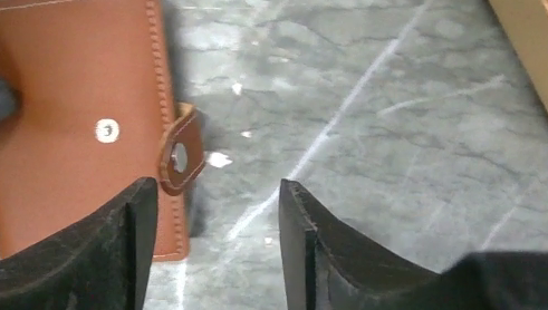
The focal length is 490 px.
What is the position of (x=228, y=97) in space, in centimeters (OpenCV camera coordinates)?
(-1.8, -2.2, 18.6)

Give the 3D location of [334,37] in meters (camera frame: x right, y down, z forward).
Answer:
(0.022, -0.044, 0.180)

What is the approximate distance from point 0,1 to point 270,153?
11.4 centimetres

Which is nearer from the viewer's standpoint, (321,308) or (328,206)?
(321,308)

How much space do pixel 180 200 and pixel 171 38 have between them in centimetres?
6.2

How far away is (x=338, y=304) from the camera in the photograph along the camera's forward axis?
67 mm

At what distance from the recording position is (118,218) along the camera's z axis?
107mm

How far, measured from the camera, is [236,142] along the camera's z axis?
18.9 cm

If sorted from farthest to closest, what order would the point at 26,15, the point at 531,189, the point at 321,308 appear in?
the point at 531,189 > the point at 26,15 > the point at 321,308

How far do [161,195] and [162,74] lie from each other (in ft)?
0.146

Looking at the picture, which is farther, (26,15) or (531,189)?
(531,189)

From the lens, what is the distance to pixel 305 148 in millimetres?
189

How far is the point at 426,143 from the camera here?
0.188 meters

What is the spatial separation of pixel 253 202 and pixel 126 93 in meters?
0.065

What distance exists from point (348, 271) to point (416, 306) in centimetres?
3.3

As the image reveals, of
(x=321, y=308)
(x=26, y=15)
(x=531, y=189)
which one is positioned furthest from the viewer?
(x=531, y=189)

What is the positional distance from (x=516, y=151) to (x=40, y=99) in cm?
18.0

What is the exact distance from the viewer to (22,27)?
169 mm

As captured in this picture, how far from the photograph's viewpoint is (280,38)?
0.593 feet

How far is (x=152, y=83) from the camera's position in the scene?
174mm

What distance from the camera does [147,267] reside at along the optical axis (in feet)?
0.439

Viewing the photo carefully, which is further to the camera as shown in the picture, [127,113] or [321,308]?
[127,113]

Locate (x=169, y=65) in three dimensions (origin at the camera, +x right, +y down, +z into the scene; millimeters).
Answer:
(-41, -35, 183)
